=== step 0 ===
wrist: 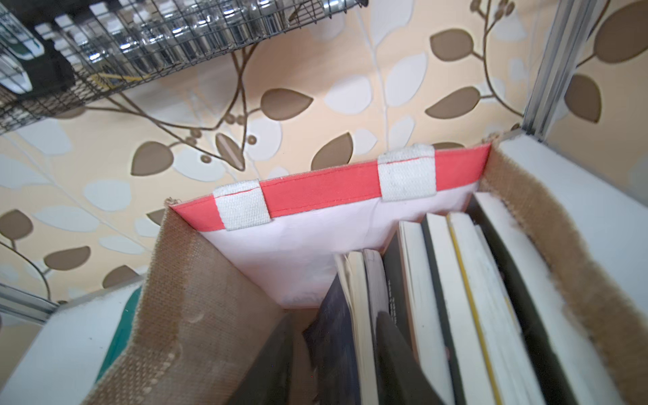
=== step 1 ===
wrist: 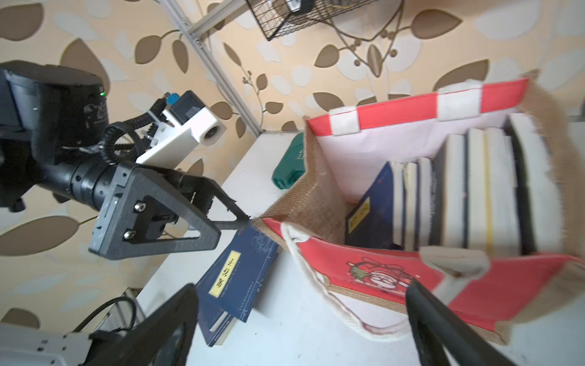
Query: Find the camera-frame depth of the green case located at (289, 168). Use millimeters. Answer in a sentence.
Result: The range from the camera to the green case located at (289, 168) is 592 mm.
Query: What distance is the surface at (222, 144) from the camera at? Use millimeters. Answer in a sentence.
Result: The estimated depth of the surface at (222, 144) from the camera is 879 mm.
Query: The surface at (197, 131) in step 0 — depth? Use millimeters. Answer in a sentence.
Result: The distance from the camera to the surface at (197, 131) in step 0 is 373 mm.
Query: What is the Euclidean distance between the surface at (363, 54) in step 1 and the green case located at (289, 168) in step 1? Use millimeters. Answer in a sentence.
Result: The surface at (363, 54) in step 1 and the green case located at (289, 168) in step 1 sit about 328 mm from each other.
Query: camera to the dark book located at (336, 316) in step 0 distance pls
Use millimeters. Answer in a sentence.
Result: The estimated depth of the dark book located at (336, 316) in step 0 from the camera is 204 mm.
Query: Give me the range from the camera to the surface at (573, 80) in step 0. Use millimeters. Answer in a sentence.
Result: The z-distance from the camera to the surface at (573, 80) in step 0 is 402 mm.
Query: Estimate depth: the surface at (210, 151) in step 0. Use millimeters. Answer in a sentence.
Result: The camera is separated from the surface at (210, 151) in step 0 by 397 mm.
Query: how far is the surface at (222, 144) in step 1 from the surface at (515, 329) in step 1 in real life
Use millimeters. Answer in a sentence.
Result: Measured in 3D, the distance from the surface at (515, 329) in step 1 to the surface at (222, 144) in step 1 is 918 mm.
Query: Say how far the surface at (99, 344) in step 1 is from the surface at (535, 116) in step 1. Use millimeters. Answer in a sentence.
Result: A string stretched from the surface at (99, 344) in step 1 to the surface at (535, 116) in step 1 would measure 759 mm.
